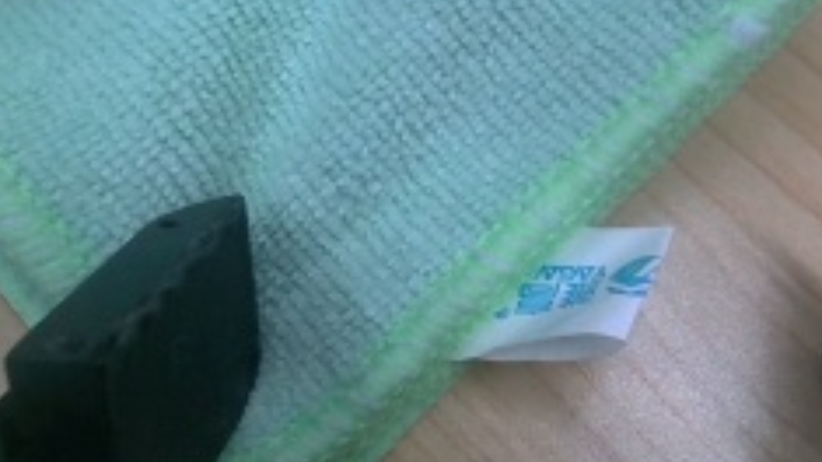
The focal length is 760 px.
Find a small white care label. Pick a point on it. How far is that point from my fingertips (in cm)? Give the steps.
Where the fingertips would meet: pixel (538, 243), depth ~ 11.2 cm
Small white care label: pixel (564, 320), depth ~ 8.6 cm
Forward = object depth - fingertip depth = 8.6 - 11.2 = -2.6 cm
Right of the fingertips ~ 0.1 cm
Down from the fingertips ~ 0.7 cm
Straight-line distance = sqrt(forward**2 + right**2 + down**2) = sqrt((-2.6)**2 + 0.1**2 + 0.7**2) = 2.7 cm
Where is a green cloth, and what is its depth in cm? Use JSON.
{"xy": [390, 5], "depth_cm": 9.4}
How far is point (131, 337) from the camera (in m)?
0.062
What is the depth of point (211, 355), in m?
0.075
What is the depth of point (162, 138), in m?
0.092
